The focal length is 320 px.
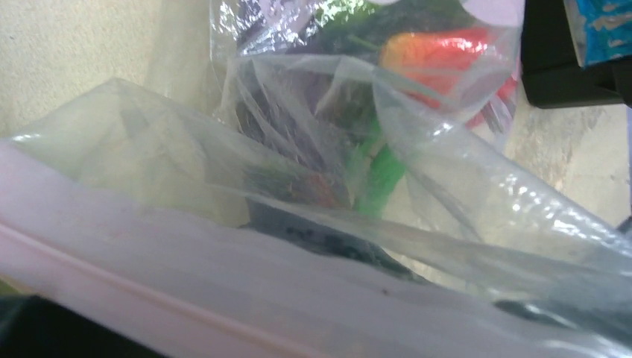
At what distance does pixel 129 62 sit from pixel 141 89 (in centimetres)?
1.5

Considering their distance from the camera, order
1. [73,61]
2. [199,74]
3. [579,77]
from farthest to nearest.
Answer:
[579,77], [199,74], [73,61]

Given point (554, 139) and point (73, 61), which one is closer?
point (73, 61)

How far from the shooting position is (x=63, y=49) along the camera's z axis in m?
0.15

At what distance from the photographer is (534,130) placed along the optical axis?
35.3 centimetres

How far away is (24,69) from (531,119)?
420mm

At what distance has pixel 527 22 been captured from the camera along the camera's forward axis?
30.0 centimetres

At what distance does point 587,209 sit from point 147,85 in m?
0.53

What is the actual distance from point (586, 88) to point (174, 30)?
0.34 metres

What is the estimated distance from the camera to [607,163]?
446 millimetres

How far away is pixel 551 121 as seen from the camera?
369 mm

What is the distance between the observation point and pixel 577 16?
0.24m

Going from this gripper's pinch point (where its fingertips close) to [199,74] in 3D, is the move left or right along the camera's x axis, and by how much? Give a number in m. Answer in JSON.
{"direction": "left", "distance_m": 0.065}

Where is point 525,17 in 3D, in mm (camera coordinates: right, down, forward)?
(193, -153, 299)

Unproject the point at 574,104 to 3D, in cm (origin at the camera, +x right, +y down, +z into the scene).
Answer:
(24.7, -7.4, 30.8)

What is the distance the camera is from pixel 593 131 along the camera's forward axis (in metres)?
0.42

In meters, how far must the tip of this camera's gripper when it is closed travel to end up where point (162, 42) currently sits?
0.13

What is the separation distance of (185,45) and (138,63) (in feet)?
0.09

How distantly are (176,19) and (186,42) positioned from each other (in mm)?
12

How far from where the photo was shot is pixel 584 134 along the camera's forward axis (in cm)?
40.9

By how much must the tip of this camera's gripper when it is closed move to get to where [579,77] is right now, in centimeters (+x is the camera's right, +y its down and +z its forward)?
(23.9, -11.6, 13.5)

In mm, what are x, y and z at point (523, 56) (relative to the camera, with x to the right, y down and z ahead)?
(206, -126, 323)

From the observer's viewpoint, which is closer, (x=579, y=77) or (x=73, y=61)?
(x=73, y=61)

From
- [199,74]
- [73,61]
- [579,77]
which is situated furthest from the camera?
[579,77]

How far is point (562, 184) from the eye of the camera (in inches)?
15.32
